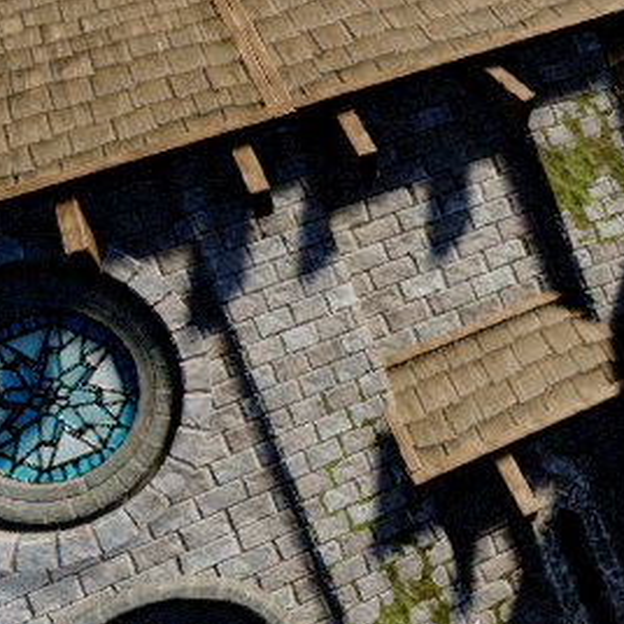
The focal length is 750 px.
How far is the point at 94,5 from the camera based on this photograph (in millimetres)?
6709

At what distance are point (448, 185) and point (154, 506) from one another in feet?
11.5

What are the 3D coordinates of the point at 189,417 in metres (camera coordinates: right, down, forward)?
(-0.88, 0.80, 6.02)

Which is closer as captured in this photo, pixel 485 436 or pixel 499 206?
pixel 485 436

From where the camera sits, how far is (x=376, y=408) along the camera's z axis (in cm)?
606

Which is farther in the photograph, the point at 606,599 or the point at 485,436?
the point at 606,599

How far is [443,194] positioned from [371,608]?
11.4 ft

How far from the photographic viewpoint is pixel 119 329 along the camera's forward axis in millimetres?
6171

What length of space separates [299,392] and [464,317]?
1.56 m

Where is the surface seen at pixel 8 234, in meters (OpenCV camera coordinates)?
(-2.20, -0.60, 6.00)

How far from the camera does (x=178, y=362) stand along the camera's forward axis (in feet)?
20.5

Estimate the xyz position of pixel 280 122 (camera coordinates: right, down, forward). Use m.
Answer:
(-0.19, -1.46, 5.74)

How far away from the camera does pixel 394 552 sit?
6043mm

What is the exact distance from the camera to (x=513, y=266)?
6.40 metres

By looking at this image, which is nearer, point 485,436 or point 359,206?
point 485,436

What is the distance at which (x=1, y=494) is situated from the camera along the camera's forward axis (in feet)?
19.9

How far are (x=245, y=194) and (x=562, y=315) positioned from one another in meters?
2.90

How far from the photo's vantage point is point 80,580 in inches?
235

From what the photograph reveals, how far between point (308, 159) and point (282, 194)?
0.46 meters

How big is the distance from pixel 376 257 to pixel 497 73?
5.98ft

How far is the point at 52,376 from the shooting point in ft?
20.5
